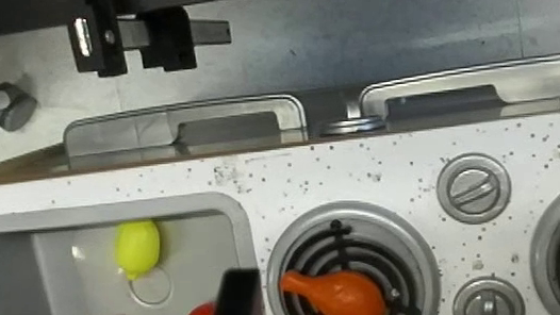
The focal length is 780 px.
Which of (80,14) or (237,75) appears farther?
(237,75)

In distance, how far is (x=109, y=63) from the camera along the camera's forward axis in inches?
16.45

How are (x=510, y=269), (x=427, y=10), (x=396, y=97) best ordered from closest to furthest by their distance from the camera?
(x=510, y=269)
(x=396, y=97)
(x=427, y=10)

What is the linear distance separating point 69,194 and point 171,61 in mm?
202

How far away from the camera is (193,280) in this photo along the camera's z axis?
0.705m

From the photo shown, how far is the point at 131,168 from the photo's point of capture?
0.641m

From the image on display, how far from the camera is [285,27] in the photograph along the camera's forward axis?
113.8 centimetres

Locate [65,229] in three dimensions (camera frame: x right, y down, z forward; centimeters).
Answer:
(-19.3, 6.6, 72.2)

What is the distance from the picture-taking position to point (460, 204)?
1.884ft

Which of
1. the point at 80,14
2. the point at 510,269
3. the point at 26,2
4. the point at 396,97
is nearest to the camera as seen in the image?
the point at 80,14

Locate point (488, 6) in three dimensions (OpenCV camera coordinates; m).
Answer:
(0.286, -0.206, 1.065)

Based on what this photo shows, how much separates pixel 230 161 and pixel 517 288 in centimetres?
24.1

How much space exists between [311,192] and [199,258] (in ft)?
0.502

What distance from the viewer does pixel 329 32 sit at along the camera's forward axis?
3.685 ft

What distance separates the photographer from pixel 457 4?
107.4 centimetres

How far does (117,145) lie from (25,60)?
560 millimetres

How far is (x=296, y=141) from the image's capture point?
2.035ft

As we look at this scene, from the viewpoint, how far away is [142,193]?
25.15 inches

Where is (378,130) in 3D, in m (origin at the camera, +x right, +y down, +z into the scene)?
(0.077, -0.021, 0.605)

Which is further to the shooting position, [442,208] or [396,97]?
[396,97]

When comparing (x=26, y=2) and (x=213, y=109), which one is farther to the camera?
(x=213, y=109)

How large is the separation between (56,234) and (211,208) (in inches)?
7.38
